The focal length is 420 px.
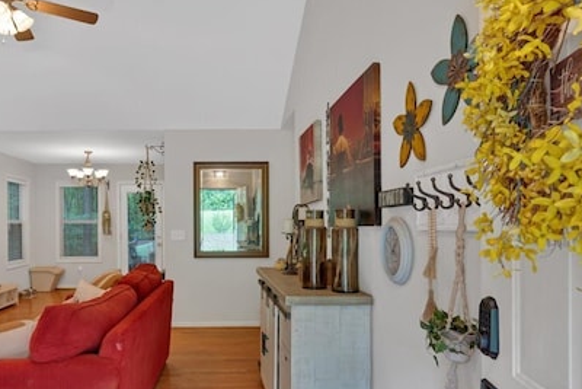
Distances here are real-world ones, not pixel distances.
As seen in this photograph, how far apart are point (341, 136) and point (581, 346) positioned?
7.07ft

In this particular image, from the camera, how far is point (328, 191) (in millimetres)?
3199

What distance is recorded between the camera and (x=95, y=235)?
758 centimetres

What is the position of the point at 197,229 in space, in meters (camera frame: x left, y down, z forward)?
(1.20, 0.44, 5.17)

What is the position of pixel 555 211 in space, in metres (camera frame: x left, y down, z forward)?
(-0.36, 0.03, 0.65)

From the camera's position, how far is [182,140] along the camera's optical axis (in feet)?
17.0

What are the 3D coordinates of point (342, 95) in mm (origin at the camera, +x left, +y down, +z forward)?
(-303, -617, 2802)

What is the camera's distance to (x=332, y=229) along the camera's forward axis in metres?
2.61

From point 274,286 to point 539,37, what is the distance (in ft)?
7.02

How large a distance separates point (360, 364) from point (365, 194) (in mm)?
903

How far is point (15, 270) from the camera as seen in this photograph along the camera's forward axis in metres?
6.52

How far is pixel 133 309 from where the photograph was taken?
101 inches

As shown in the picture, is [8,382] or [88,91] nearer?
[8,382]

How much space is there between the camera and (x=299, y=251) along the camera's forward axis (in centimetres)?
321

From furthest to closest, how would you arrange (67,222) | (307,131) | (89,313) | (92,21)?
(67,222)
(307,131)
(92,21)
(89,313)

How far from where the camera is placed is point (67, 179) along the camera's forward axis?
7.54 meters

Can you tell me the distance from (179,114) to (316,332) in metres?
3.50

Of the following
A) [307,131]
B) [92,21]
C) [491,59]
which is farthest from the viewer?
[307,131]

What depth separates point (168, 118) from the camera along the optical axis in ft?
16.2

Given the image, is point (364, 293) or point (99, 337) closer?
point (99, 337)

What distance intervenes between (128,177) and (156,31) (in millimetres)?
4381

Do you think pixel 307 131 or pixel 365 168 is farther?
pixel 307 131

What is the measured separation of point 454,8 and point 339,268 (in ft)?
4.39
